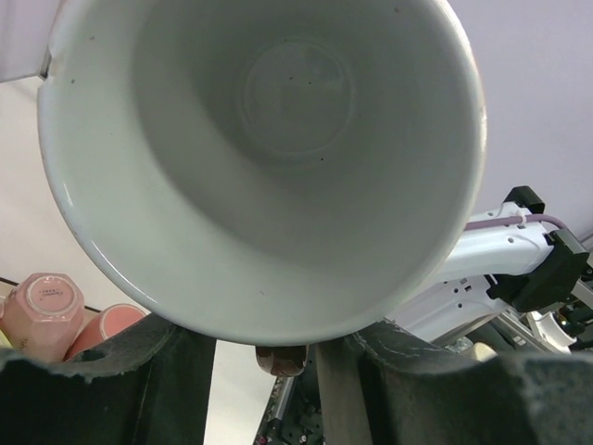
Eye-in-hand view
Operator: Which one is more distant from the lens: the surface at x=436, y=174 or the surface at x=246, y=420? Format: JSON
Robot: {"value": "surface at x=246, y=420"}
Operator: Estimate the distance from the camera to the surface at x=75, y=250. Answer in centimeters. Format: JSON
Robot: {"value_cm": 55.9}
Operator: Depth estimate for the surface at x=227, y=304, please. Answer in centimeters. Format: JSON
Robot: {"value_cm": 8.7}
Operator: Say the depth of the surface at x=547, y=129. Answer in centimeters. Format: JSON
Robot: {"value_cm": 66.4}
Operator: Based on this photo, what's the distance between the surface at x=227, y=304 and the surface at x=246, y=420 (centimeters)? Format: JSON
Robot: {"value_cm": 53.4}
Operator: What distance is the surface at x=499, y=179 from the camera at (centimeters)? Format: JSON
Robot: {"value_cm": 72.1}
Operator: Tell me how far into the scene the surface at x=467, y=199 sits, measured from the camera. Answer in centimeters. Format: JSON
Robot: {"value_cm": 7.0}
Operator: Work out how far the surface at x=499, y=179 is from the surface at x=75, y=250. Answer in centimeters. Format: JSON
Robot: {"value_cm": 70.5}
